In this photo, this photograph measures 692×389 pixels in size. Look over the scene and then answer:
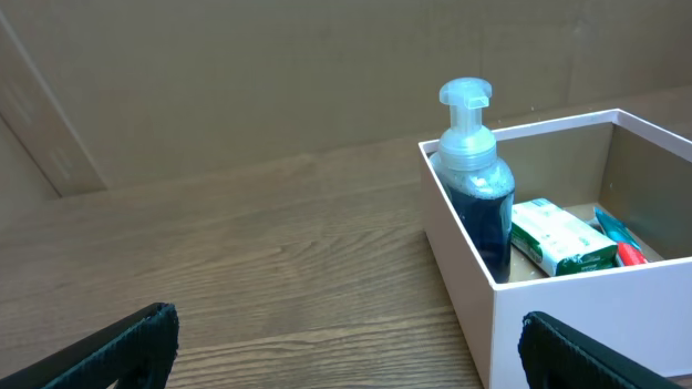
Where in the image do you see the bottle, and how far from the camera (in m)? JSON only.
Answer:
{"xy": [475, 173], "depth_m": 0.262}

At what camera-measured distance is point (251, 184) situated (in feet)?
1.832

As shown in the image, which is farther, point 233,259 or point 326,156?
point 326,156

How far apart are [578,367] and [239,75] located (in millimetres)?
558

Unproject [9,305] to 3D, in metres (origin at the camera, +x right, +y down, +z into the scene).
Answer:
(-0.384, 0.126, 0.408)

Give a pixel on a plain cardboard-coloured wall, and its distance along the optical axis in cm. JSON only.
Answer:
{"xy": [269, 73], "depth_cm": 54.4}

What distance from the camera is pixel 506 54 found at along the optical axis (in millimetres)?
553

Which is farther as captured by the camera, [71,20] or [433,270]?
[71,20]

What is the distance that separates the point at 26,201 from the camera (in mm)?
602

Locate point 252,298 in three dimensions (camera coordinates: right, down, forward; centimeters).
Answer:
(-9.0, 10.0, 34.6)

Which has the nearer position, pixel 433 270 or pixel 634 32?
pixel 433 270

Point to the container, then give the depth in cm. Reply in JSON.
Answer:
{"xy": [468, 273], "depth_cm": 21.8}

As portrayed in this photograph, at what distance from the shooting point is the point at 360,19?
51.3 centimetres

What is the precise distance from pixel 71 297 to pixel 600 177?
1.903ft

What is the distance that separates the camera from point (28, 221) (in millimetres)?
591

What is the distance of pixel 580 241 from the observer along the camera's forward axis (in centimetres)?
29.4

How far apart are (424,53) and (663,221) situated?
37.2cm

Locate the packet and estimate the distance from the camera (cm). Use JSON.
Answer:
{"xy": [563, 237], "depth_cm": 30.1}

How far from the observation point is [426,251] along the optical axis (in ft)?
1.176

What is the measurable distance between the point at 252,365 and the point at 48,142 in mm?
552

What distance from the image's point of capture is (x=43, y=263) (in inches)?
18.58
